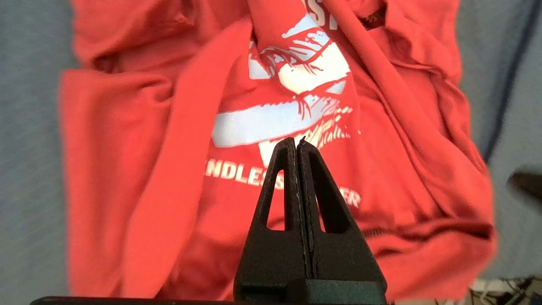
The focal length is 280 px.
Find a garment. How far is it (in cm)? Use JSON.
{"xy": [211, 76], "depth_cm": 17.4}
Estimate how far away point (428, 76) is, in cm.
25.6
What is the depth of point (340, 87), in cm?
21.0
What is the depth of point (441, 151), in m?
0.242
